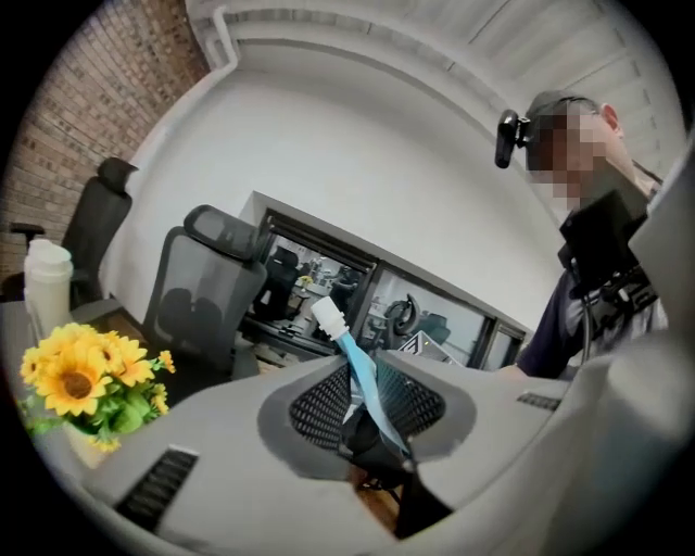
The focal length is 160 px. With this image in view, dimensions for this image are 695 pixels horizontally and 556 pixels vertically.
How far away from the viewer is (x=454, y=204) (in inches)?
44.61

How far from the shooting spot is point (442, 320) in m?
1.49

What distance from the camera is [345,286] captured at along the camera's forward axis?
4.056 feet

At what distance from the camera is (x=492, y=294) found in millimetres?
1197

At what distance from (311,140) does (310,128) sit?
0.12m

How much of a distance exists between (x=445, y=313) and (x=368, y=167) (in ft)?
4.76

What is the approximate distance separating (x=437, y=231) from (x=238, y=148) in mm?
1491

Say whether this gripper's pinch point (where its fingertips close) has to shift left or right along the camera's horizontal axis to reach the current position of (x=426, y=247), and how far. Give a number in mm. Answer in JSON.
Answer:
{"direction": "right", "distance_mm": 418}

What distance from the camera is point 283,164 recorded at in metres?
0.86

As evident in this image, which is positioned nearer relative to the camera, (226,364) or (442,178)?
(226,364)

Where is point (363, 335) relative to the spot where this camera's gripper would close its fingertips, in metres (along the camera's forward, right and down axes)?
(1.141, -0.001, 0.461)

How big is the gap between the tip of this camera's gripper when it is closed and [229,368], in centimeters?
84.7

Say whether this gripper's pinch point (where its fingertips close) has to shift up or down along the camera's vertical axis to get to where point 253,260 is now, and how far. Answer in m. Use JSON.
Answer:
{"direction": "up", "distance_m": 0.101}

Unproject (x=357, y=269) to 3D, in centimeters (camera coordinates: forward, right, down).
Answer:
(122.4, -3.4, -0.5)

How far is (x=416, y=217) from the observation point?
1045 mm

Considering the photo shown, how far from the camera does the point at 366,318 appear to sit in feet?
4.13

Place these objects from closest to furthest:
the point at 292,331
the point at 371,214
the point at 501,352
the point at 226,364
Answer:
the point at 226,364 < the point at 371,214 < the point at 292,331 < the point at 501,352

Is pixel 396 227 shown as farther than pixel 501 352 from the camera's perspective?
No

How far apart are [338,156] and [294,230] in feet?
1.92

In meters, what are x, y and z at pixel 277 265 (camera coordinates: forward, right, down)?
(1.152, -0.641, -0.038)

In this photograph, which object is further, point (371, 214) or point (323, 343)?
point (323, 343)

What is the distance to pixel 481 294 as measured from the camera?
1160mm

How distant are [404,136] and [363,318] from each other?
1474 mm

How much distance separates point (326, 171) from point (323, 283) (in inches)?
30.66

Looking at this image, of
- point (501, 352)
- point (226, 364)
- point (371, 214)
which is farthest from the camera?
point (501, 352)

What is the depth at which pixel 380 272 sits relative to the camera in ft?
4.01

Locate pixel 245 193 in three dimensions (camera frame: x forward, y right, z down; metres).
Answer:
(0.804, -0.696, -0.459)
